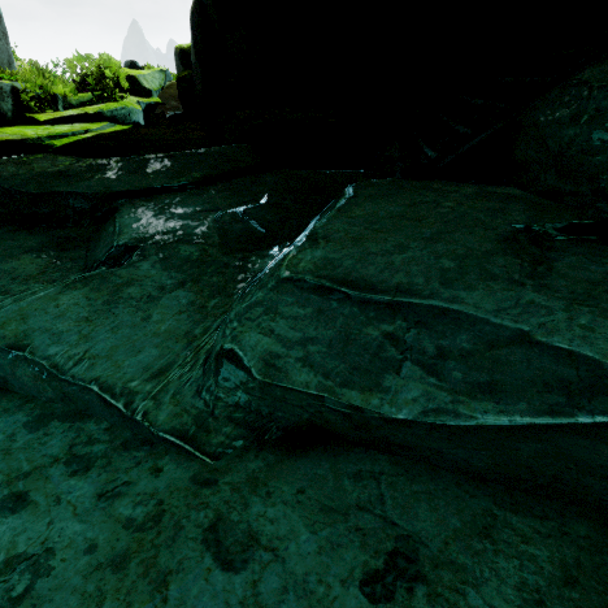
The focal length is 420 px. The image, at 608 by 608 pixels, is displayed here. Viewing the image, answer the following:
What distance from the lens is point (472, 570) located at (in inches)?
48.8

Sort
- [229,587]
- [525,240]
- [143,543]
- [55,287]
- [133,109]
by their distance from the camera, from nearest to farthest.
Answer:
1. [229,587]
2. [143,543]
3. [525,240]
4. [55,287]
5. [133,109]

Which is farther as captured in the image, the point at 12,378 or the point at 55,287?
the point at 55,287

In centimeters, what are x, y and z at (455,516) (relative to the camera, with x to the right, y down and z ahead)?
(54, 77, 142)

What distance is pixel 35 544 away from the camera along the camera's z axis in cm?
147

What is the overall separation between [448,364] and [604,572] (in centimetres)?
81

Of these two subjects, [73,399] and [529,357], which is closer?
[529,357]

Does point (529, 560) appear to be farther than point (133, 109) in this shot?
No

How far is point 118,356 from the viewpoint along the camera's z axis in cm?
234

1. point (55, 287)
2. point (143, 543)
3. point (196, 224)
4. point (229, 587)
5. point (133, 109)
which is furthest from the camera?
point (133, 109)

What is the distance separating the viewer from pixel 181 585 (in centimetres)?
128

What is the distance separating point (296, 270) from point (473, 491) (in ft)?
4.46

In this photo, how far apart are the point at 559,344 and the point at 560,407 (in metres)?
0.25

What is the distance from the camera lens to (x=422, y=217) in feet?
9.25

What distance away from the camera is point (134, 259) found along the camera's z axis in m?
3.31

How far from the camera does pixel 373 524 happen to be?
1410mm

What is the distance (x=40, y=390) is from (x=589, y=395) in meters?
2.61

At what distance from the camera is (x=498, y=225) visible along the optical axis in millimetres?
2547

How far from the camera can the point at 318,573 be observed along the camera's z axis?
127 centimetres

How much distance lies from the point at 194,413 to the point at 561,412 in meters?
1.49

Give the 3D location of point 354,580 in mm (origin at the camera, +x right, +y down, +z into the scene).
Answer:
(158, 874, 1240)

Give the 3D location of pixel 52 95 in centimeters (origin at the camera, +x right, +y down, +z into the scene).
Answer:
(-601, -494, 1065)

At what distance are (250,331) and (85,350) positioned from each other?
3.44ft
